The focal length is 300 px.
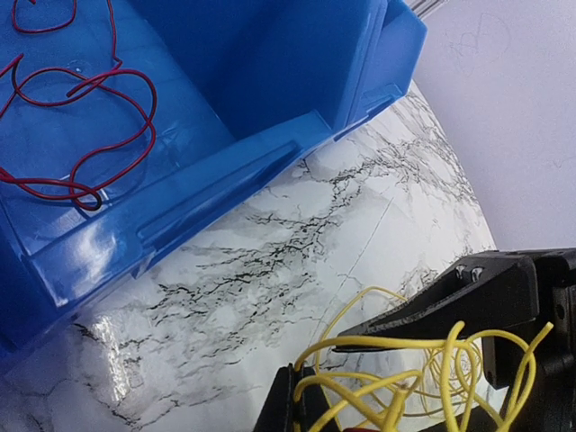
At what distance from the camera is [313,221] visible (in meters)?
0.190

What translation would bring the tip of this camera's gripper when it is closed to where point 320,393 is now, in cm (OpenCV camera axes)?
(0.6, -0.7, -2.0)

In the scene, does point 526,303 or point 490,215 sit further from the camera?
point 490,215

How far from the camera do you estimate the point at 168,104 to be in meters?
0.150

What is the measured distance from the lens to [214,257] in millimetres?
138

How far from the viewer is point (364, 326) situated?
0.128m

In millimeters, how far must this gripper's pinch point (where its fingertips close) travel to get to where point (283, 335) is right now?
52

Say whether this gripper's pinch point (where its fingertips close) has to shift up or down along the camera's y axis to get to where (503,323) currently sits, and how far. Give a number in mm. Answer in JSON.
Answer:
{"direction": "up", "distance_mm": 19}

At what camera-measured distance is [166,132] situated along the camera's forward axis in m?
0.143

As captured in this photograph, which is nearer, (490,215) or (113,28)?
(113,28)

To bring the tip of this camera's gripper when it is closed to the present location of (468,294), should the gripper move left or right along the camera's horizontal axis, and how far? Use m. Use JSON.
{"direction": "right", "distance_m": 0.057}

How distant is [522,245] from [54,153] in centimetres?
66.6

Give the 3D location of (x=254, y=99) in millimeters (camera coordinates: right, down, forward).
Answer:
(-21, -64, 150)

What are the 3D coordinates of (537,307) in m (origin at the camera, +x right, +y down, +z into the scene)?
(0.081, 0.028, 0.076)

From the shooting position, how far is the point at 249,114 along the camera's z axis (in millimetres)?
156

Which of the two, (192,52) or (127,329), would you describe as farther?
(192,52)

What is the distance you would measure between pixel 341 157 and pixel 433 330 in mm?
170

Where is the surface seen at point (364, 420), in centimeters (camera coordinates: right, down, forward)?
(4.1, 11.6, 14.9)

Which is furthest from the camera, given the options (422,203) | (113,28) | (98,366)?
(422,203)

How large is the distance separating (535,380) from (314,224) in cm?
14.8

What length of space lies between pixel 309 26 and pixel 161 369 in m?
0.157

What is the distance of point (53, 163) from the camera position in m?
0.100

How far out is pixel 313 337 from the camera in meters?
0.155

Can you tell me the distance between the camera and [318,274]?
0.175 meters

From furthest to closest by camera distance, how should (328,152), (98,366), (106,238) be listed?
(328,152) > (98,366) > (106,238)

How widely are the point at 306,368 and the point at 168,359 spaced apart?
0.057m

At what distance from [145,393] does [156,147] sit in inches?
4.40
